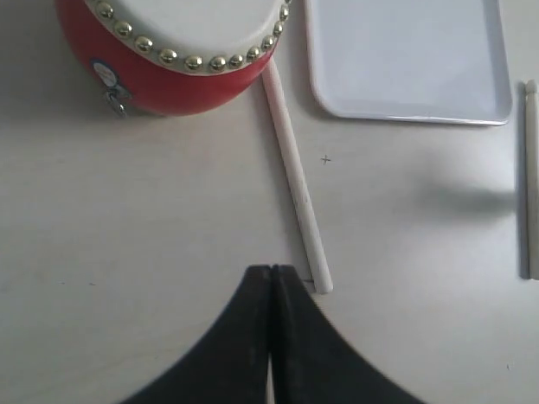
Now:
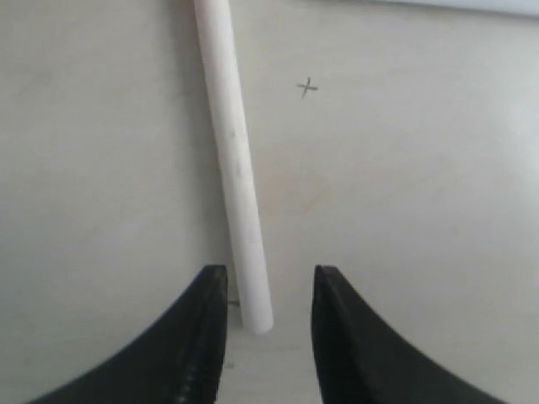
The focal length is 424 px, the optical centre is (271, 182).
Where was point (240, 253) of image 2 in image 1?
[310, 247]
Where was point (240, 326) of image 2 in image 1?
[315, 291]
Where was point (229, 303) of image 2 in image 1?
[307, 278]
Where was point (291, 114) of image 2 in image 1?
[322, 172]
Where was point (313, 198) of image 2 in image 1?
[339, 214]
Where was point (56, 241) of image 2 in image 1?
[220, 248]
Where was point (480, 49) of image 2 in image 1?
[395, 136]
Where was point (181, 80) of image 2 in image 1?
[272, 159]
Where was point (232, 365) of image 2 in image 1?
hidden
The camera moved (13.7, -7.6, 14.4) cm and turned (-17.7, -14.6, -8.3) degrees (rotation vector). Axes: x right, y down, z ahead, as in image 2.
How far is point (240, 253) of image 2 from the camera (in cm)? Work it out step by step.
Match in image 1: (310, 247)
Lens distortion: small
Without the rotation = (310, 247) rotated by (17.7, 14.6, 8.3) degrees = (424, 128)
Disparity in x = 424 − 240 = 184 px
Pixels from centre = 424 − 271 = 153 px
Depth = (focal length × move right − pixels from centre × move ahead) / disparity = (424 × 13.7 − 153 × 14.4) / 184 = (5808.8 − 2203.2) / 184 = 3605.6 / 184 = 19.6 cm
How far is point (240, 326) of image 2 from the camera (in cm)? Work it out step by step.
Match in image 1: (315, 291)
Lens distortion: small
Without the rotation = (315, 291) rotated by (17.7, 14.6, 8.3) degrees = (419, 173)
Disparity in x = 419 − 240 = 179 px
Pixels from centre = 419 − 271 = 148 px
Depth = (focal length × move right − pixels from centre × move ahead) / disparity = (424 × 13.7 − 148 × 14.4) / 179 = (5808.8 − 2131.2) / 179 = 3677.6 / 179 = 20.5 cm
